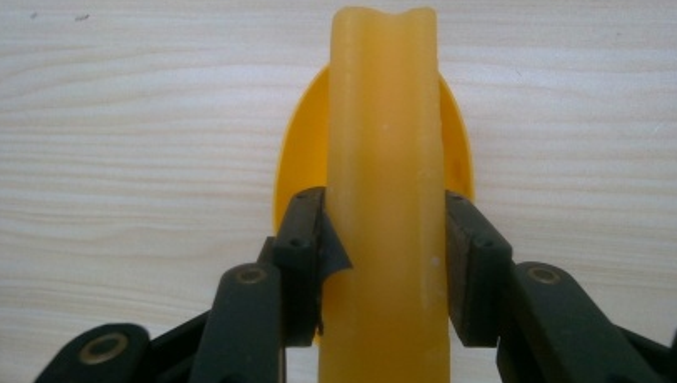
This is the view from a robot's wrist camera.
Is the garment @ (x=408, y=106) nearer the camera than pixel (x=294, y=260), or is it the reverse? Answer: No garment in view.
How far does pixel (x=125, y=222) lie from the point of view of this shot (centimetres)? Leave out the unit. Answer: 22.8
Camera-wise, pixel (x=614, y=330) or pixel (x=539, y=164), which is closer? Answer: pixel (x=614, y=330)
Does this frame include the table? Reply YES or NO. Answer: YES.
